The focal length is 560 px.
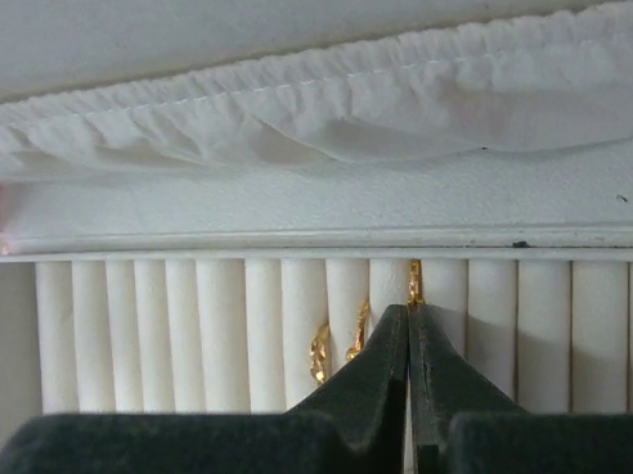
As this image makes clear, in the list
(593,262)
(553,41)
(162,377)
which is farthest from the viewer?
(162,377)

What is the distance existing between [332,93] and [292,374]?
0.09m

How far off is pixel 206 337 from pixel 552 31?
136 mm

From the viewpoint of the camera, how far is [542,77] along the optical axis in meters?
0.08

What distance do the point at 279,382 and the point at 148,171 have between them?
2.72 inches

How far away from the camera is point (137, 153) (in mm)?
135

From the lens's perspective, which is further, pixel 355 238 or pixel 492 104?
pixel 355 238

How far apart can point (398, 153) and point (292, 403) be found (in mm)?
84

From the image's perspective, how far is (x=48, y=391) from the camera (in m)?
0.21

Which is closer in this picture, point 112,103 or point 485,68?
point 485,68

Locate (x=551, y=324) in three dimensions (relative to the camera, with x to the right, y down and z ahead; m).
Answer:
(0.057, 0.021, 0.128)

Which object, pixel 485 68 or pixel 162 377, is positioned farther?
pixel 162 377

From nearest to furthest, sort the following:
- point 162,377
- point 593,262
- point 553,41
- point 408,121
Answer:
point 553,41
point 408,121
point 593,262
point 162,377

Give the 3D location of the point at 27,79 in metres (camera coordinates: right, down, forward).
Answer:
(-0.052, -0.029, 0.114)

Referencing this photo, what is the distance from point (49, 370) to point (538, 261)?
16.8 cm

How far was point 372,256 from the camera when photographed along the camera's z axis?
0.14 meters

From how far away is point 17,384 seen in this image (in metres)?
0.20

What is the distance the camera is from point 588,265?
0.12 m

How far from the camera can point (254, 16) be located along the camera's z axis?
0.08 m

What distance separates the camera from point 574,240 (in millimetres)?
113

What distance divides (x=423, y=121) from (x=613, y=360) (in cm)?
7.5

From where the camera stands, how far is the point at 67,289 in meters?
0.20

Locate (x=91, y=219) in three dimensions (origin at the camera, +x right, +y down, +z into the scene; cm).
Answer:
(-6.6, -0.5, 18.2)
